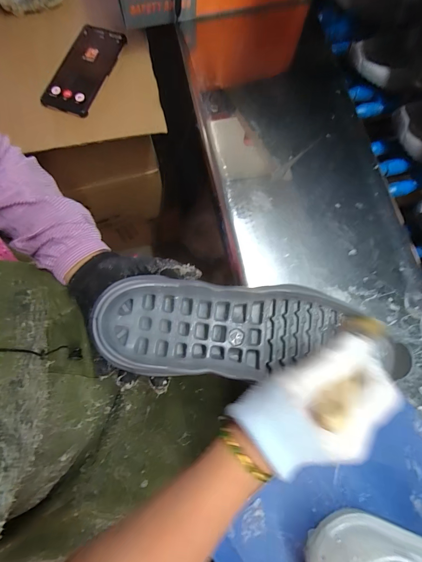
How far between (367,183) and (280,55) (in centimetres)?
32.6

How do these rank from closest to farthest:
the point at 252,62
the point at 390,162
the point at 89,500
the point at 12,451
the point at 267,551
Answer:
the point at 12,451 < the point at 267,551 < the point at 89,500 < the point at 390,162 < the point at 252,62

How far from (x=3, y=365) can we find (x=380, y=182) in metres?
0.462

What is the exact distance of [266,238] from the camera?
1.137ft

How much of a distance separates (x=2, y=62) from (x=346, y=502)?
2.802 ft

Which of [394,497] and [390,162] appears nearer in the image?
[394,497]

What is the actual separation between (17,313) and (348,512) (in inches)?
13.87

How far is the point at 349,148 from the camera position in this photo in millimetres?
384

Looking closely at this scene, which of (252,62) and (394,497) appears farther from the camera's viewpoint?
(252,62)

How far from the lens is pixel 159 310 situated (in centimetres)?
28.7

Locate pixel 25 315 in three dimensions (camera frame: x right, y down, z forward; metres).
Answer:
(-0.139, 0.026, 0.205)

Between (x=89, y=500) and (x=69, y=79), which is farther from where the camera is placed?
(x=69, y=79)

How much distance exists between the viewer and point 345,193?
1.204 feet

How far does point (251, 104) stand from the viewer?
548mm

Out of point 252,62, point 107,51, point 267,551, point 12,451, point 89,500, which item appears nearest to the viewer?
point 12,451

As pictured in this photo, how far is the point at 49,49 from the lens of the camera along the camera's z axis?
50.6 cm

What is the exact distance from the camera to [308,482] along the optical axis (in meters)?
0.280

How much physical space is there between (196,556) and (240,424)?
0.095m

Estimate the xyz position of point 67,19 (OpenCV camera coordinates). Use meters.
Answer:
(-0.268, -0.487, 0.508)

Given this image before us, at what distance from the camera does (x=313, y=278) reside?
339 millimetres

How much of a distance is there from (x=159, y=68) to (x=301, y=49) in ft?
0.861

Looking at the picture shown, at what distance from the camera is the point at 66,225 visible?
1.037 feet

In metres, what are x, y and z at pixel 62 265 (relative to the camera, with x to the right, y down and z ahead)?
(-0.173, -0.018, 0.316)
